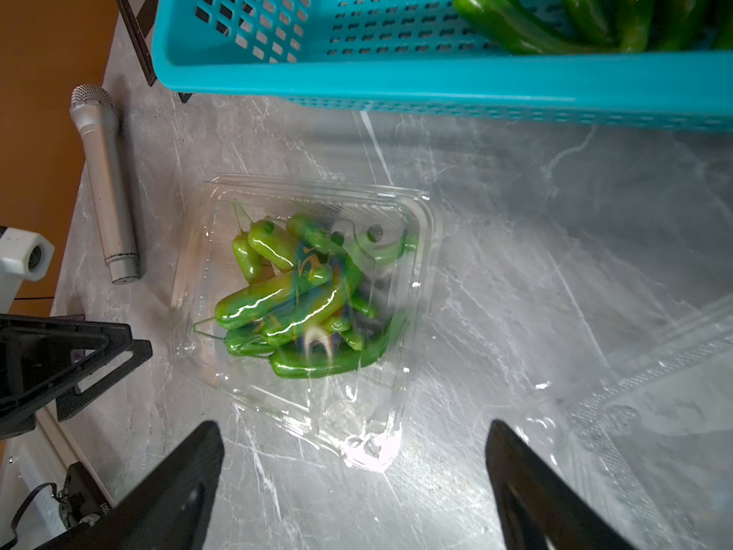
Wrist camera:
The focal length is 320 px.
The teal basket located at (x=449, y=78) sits 4.4 inches from the gripper's fingertips.
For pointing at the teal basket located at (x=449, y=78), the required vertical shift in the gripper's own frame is up.
